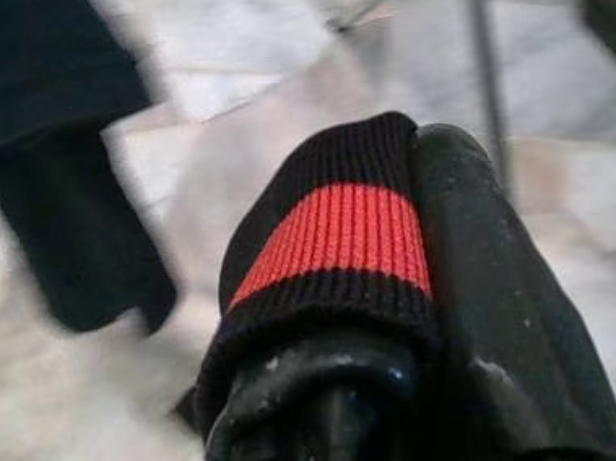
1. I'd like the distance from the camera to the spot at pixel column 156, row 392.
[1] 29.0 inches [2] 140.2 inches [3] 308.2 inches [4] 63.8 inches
[1]
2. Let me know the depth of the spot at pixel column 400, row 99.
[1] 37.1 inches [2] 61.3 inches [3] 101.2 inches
[1]
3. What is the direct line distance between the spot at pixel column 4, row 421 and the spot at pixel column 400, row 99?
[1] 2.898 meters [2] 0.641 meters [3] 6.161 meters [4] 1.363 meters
[2]
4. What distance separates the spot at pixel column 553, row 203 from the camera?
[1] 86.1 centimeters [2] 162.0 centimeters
[1]
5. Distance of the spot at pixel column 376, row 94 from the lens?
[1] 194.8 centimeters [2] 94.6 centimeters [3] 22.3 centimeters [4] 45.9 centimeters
[2]
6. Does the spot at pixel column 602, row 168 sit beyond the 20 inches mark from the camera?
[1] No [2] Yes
[2]
